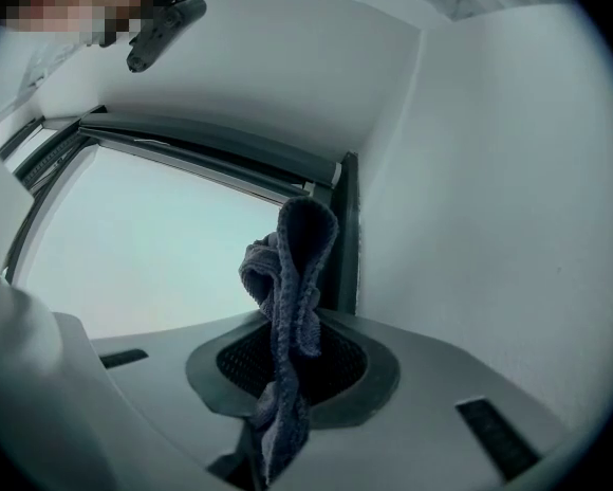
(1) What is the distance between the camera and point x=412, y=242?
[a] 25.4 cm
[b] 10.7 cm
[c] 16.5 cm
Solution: [b]
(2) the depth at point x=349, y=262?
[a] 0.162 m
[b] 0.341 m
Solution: [a]
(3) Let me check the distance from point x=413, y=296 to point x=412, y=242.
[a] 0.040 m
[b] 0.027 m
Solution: [a]
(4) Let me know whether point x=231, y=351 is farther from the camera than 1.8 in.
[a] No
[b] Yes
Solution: [b]
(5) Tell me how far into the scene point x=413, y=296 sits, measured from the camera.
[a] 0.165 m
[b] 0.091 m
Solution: [b]
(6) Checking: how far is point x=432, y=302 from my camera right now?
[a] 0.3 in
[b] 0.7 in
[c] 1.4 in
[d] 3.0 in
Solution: [d]
